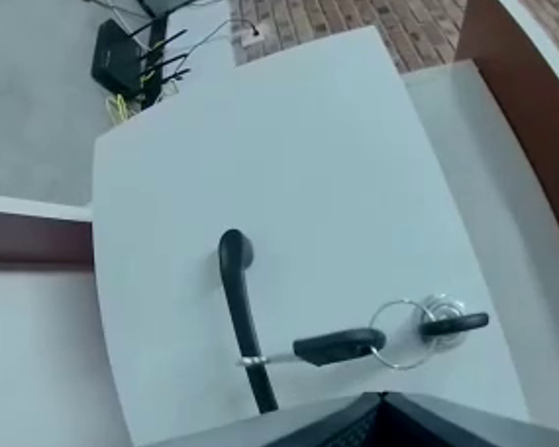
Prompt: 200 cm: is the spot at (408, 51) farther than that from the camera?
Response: No

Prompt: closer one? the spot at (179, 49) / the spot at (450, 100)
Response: The spot at (450, 100)

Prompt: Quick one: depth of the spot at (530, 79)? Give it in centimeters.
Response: Approx. 12.2 cm

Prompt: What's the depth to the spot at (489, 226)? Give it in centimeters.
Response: Approx. 15.2 cm

